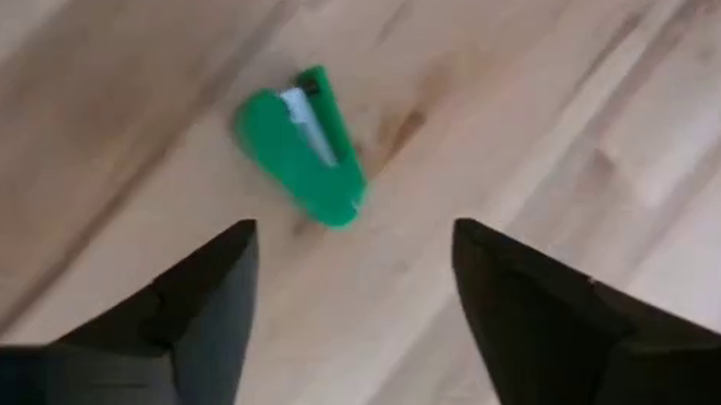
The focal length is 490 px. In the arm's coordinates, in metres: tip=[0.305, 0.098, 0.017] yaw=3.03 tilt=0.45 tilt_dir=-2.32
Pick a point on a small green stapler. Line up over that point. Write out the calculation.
Small green stapler: pixel (306, 162)
Spot straight below the gripper: (343, 227)
Gap right in the image ≈ -0.010 m
Gap up in the image ≈ 0.016 m
Image right, in the arm's axes = (cos(yaw), sin(yaw)) = (cos(3.03), sin(3.03)) = (-0.994, 0.111)
Image up, in the arm's axes = (-sin(yaw), cos(yaw)) = (-0.111, -0.994)
Move = gap right × image right + gap up × image up = -0.010 × (-0.994, 0.111) + 0.016 × (-0.111, -0.994) = (0.008, -0.017) m
New position = tip + move = (0.305, 0.098) + (0.008, -0.017) = (0.313, 0.081) m
Length of the move = √(0.008² + (-0.017)²) = 0.019 m
Lined up to begin with (within 0.02 m)? 0.019 < 0.02, so yes
